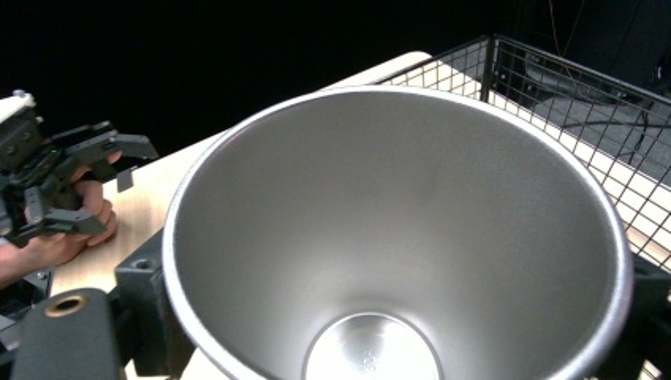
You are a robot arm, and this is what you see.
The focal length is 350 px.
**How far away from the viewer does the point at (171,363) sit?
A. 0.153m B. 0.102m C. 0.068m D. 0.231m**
C

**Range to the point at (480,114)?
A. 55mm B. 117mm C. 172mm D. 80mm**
D

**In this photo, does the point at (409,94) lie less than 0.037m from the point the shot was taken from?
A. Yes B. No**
B

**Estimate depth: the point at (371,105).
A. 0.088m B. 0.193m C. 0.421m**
A

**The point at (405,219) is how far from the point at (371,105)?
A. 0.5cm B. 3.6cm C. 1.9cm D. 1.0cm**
B

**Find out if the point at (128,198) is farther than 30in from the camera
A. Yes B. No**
B

